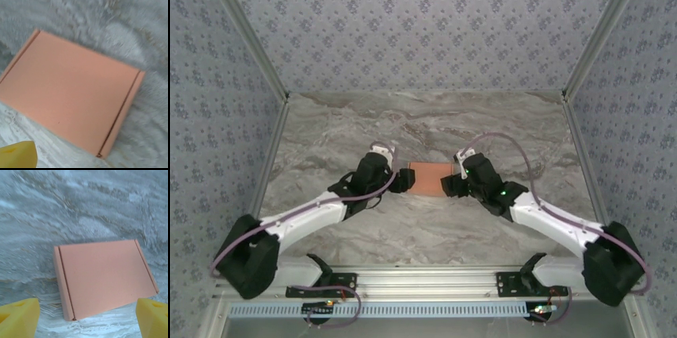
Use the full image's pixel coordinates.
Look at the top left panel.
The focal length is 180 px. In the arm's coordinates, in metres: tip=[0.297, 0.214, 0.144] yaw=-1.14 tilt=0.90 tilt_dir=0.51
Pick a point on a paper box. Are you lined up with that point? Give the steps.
Paper box: pixel (69, 89)
Going straight down, the gripper lands at: (114, 158)
Error right in the picture ~ -0.046 m
Error up in the picture ~ 0.070 m
Picture right, in the arm's axes = (cos(yaw), sin(yaw)) = (cos(-1.14), sin(-1.14)) = (0.418, -0.909)
Picture up, in the arm's axes = (-sin(yaw), cos(yaw)) = (0.909, 0.418)
Move = error right * picture right + error up * picture up = -0.046 * (0.418, -0.909) + 0.070 * (0.909, 0.418) = (0.044, 0.071) m
New position = tip + move = (0.297, 0.214) + (0.044, 0.071) = (0.341, 0.285) m
Distance to move = sqrt(0.044**2 + 0.071**2) = 0.084 m
Lined up (within 0.02 m)? 0.084 >= 0.02, so no
